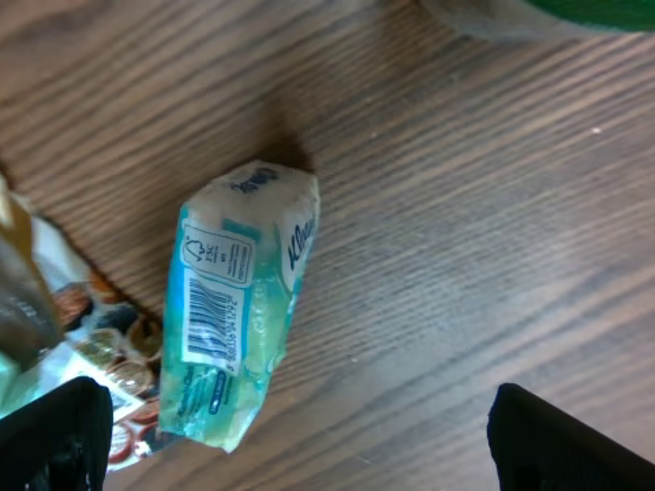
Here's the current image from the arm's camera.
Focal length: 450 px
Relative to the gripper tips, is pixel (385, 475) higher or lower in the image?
Lower.
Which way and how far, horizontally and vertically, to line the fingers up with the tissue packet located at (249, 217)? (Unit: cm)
left 1.0; up 3.4
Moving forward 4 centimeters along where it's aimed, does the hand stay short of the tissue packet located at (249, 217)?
Nope.
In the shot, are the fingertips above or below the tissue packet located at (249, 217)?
Below.
